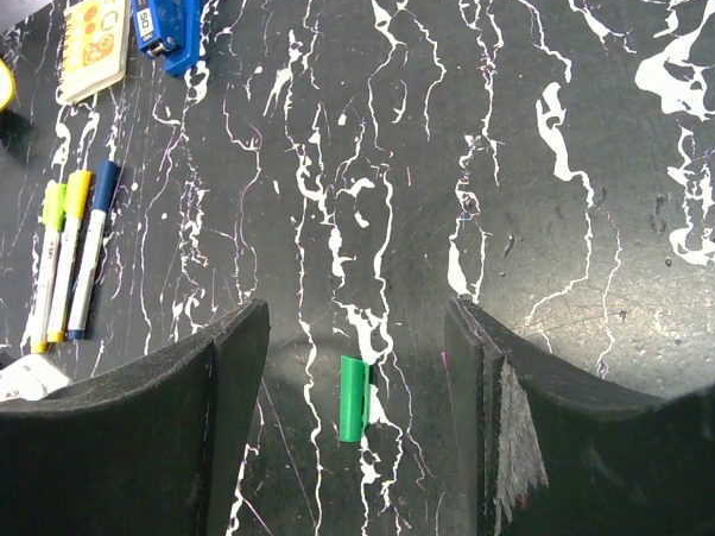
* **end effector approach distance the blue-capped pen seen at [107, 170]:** 209 millimeters
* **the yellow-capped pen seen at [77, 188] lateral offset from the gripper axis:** 239 millimeters left
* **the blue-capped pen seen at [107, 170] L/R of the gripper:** left
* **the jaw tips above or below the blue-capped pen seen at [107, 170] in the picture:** below
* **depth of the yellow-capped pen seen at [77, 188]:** 383 millimeters
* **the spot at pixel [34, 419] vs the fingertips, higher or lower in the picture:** lower
